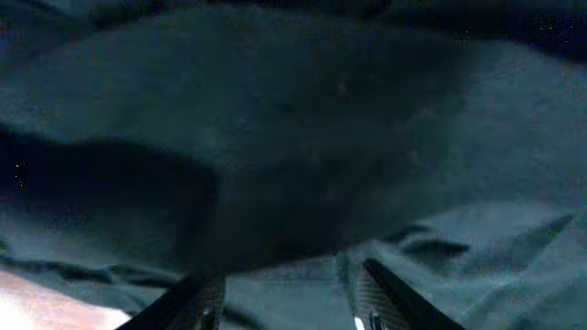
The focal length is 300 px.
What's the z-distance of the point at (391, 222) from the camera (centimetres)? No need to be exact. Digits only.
12
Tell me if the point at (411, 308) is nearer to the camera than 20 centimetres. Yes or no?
yes
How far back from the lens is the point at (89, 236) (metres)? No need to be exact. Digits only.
0.16
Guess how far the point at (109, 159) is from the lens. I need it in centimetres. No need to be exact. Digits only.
14
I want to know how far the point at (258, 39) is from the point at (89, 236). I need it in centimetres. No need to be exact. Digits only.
14
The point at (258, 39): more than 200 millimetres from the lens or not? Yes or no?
no
